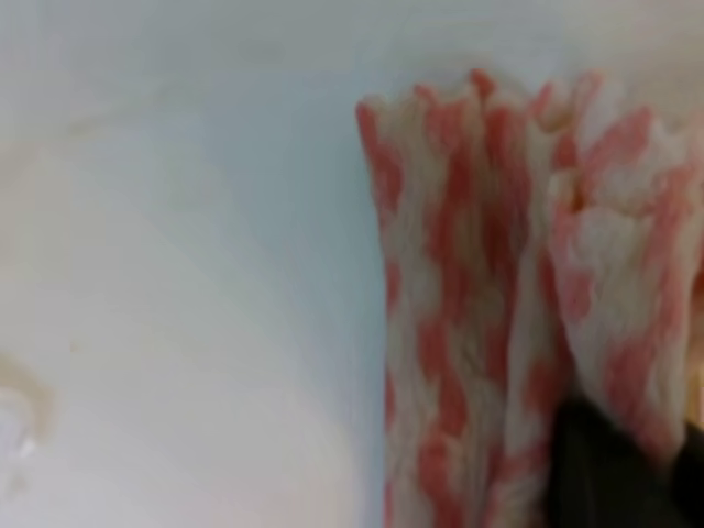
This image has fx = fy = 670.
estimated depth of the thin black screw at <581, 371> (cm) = no thin black screw in view
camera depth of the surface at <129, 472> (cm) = 15.6
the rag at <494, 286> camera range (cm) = 12.1
